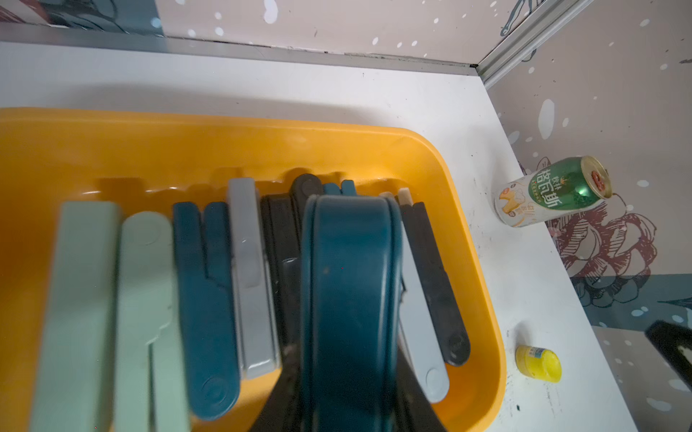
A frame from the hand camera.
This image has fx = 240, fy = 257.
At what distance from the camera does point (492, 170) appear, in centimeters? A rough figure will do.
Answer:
40
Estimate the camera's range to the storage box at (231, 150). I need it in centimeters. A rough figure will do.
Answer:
19
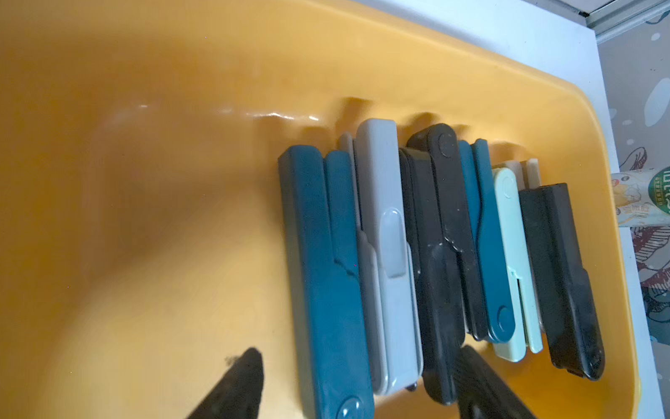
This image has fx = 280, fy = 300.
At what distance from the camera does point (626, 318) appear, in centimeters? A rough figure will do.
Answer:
20
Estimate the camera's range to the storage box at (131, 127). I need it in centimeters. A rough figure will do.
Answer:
13
